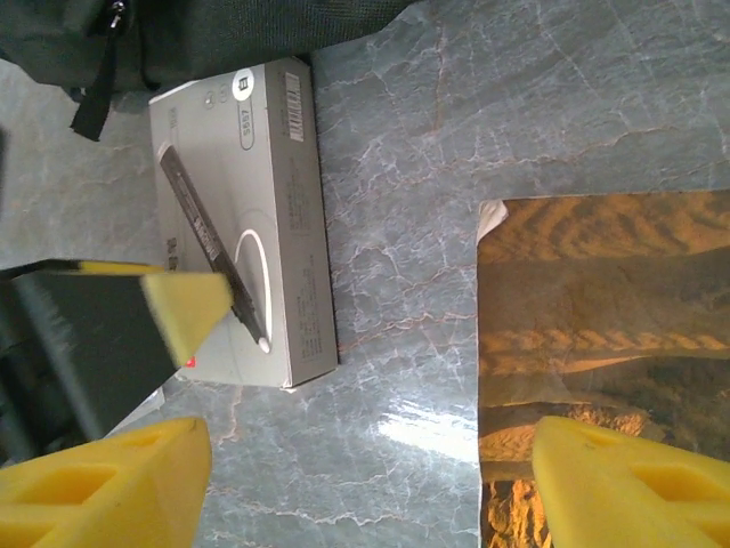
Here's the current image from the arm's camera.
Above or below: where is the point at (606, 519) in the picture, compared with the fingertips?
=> below
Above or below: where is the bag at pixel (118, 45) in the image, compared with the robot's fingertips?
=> above
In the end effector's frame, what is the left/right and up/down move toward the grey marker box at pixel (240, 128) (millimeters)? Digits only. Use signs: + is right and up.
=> -58, 43
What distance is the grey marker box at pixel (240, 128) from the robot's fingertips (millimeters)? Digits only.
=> 153
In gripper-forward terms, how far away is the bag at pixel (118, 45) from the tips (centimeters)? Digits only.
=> 14.7
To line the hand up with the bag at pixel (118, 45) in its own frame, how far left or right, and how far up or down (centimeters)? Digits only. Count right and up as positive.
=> -11.0, 7.7
